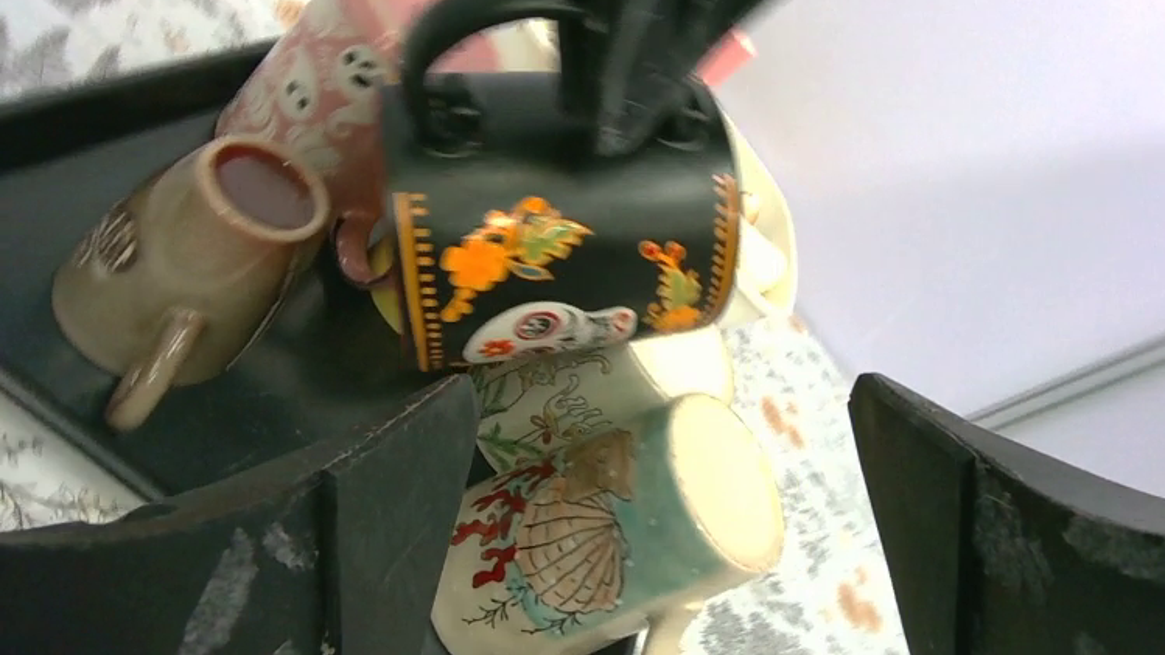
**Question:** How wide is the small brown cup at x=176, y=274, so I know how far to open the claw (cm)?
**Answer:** 6.3 cm

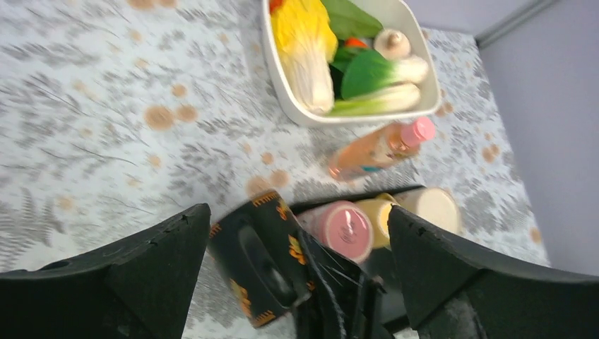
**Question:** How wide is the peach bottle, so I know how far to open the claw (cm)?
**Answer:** 5.6 cm

